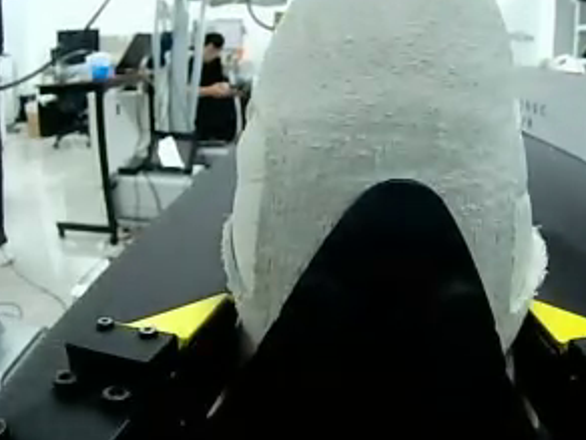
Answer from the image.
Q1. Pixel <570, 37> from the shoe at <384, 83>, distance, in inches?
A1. Approximately 217.8 inches.

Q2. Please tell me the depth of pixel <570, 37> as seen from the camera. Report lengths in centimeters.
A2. Approximately 397.5 centimeters.

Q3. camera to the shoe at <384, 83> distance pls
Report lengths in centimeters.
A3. Approximately 7.6 centimeters.

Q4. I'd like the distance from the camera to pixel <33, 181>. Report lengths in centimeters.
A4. Approximately 282.2 centimeters.

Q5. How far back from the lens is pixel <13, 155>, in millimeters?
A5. Approximately 3564 millimeters.

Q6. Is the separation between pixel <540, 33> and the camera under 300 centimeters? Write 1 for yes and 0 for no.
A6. 0

